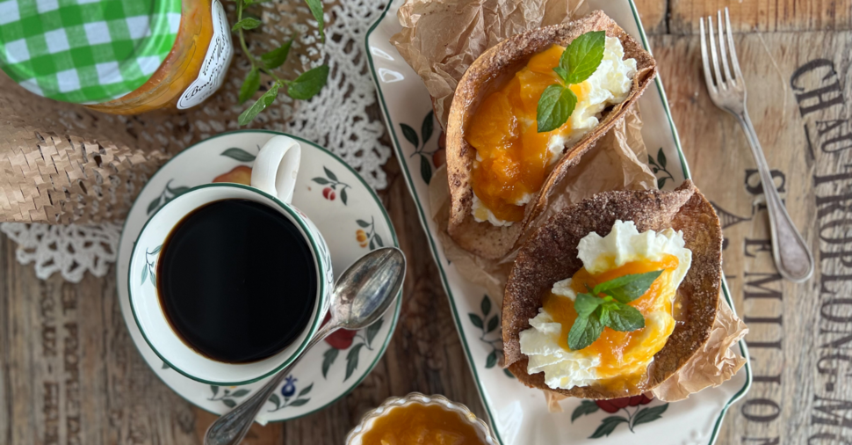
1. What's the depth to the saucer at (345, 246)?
About 0.350 m.
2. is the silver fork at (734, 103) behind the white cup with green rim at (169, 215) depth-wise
Yes.
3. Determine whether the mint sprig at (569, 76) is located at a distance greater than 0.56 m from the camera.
No.
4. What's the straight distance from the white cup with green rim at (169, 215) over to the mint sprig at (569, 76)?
About 0.195 m.
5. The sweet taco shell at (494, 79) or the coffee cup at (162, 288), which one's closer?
The coffee cup.
